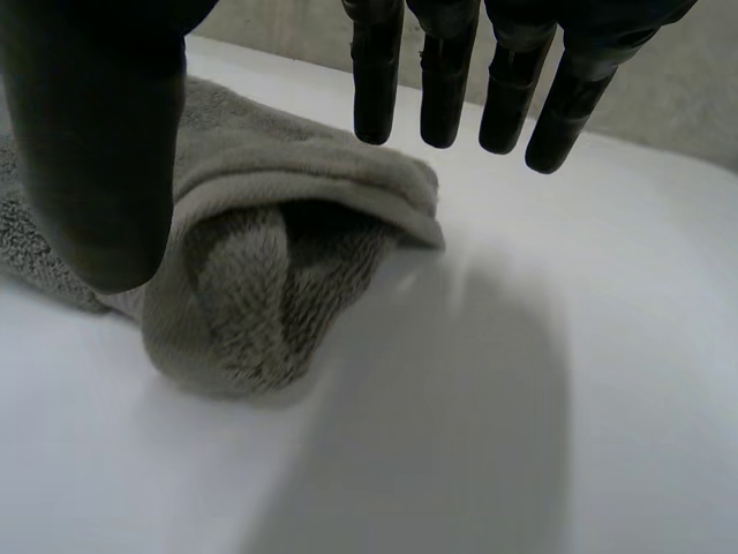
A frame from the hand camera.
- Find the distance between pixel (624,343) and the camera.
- Roughly 25.4 centimeters from the viewpoint.
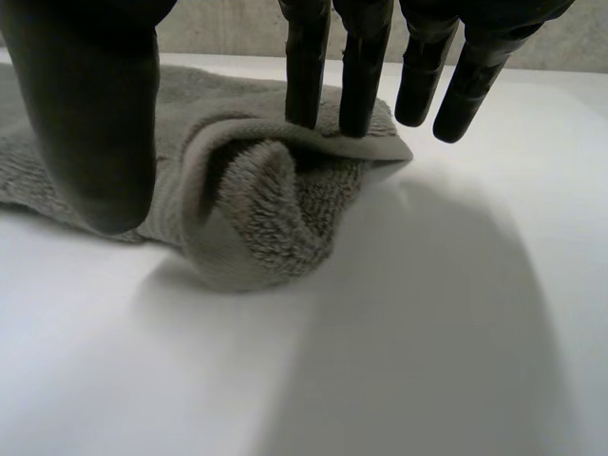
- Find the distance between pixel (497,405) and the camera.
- Roughly 14.2 centimeters from the viewpoint.
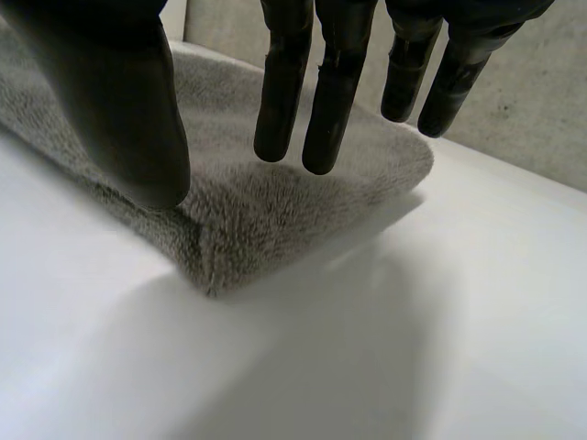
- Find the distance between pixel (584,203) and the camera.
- Roughly 48.2 centimeters from the viewpoint.
